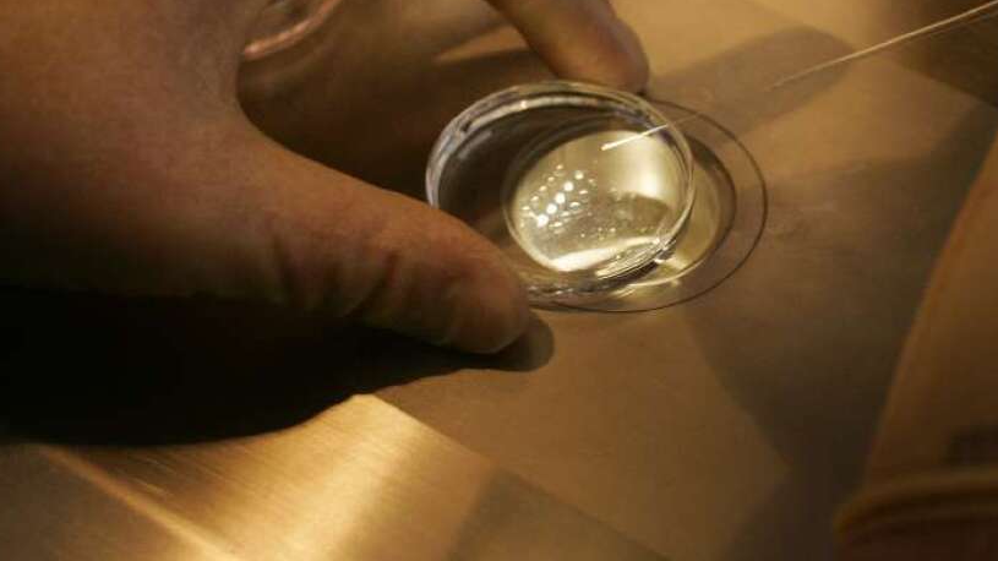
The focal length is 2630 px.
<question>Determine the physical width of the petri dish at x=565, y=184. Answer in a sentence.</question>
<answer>For the petri dish at x=565, y=184, the width is 3.5 cm.</answer>
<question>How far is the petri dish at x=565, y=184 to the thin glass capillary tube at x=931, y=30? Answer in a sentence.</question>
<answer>From the petri dish at x=565, y=184 to the thin glass capillary tube at x=931, y=30 it is 5.7 cm.</answer>
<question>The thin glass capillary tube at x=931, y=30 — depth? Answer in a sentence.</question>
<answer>The thin glass capillary tube at x=931, y=30 is at a depth of 36.8 cm.</answer>
